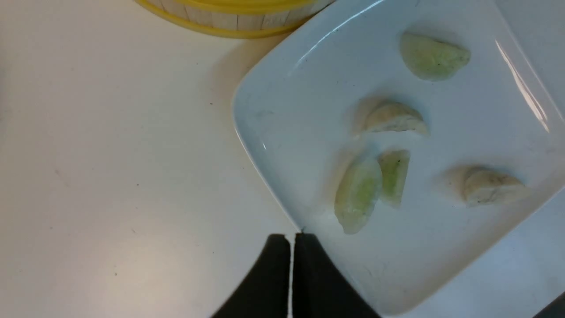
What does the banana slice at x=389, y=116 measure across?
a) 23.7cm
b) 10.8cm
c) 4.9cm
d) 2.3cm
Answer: d
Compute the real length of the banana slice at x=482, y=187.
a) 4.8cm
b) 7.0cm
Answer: a
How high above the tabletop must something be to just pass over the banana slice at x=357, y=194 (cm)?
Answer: 2.6cm
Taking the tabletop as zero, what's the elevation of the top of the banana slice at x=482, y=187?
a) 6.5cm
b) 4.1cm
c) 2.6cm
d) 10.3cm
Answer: c
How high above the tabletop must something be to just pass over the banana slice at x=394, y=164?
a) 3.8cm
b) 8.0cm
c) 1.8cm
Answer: c
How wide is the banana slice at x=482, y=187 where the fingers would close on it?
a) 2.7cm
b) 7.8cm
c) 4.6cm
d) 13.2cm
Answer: a
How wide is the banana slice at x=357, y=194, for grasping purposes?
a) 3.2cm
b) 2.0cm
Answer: a
